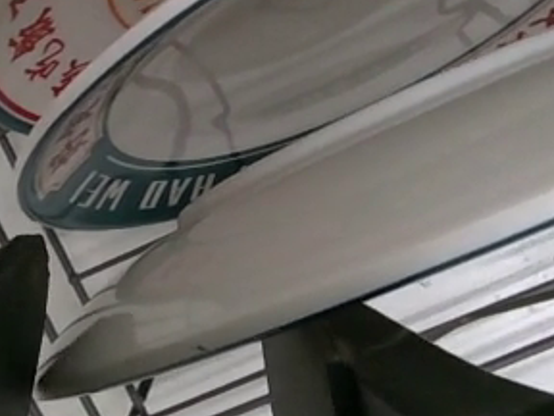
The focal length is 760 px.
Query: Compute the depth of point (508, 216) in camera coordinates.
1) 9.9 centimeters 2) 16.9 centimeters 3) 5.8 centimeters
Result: 1
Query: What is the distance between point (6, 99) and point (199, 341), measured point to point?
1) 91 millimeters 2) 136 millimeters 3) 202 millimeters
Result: 1
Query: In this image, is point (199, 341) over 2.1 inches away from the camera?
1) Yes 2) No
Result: 1
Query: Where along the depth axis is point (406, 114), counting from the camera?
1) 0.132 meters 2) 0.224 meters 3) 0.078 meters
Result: 1
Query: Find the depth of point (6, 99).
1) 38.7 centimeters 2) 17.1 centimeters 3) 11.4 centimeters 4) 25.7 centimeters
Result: 2
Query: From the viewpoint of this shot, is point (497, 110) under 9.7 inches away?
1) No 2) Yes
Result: 2
